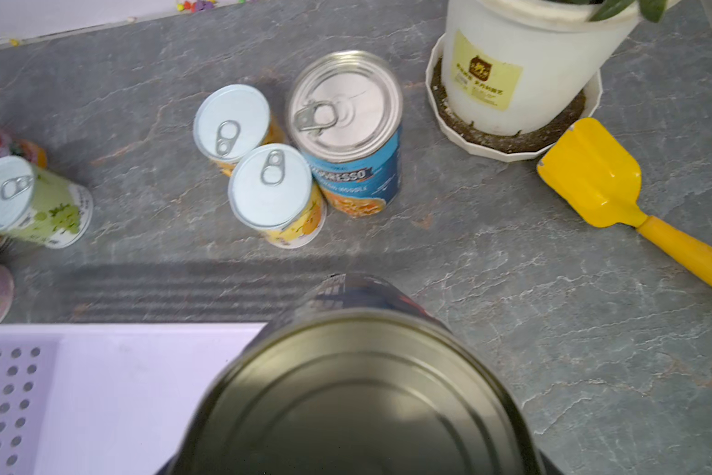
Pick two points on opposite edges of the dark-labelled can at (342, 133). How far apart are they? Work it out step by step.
Actual size ≈ 7.9 cm
Edges: (289, 133), (399, 133)
Size in the image = 399 − 289 = 110 px
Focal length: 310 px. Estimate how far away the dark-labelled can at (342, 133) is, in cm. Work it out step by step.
Distance from the camera = focal length × actual size / size in the image = 310 × 7.9 / 110 = 22.3 cm
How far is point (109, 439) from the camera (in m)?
0.29
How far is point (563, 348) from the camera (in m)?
0.27
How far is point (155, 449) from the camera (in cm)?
28.8
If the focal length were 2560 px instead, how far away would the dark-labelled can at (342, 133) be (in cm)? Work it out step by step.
Distance from the camera = focal length × actual size / size in the image = 2560 × 7.9 / 110 = 183.9 cm
